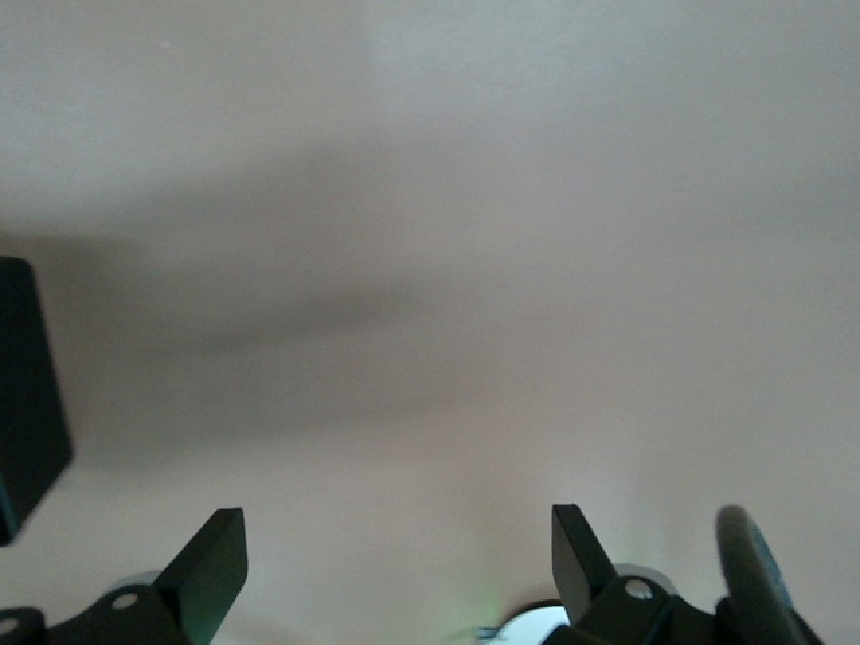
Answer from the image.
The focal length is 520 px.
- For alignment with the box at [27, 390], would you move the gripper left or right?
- Confirmed: left.
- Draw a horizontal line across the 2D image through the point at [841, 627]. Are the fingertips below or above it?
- In the 2D image, the fingertips are above the point at [841, 627].
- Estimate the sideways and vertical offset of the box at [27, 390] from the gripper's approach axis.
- It's 341 mm to the left and 31 mm down.
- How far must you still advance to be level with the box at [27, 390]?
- 287 mm from the fingertips.
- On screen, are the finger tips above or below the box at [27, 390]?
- In the picture, the finger tips are below the box at [27, 390].
